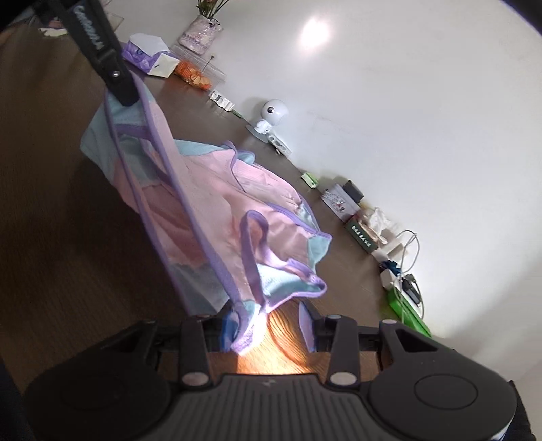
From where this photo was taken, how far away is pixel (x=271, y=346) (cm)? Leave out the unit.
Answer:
20.0
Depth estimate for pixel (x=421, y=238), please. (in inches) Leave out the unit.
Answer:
26.4
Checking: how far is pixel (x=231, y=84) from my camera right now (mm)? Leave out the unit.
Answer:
777
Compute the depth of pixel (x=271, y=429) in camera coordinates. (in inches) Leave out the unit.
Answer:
1.6
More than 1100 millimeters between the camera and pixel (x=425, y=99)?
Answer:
no
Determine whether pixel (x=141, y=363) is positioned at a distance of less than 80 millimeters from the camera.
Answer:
yes
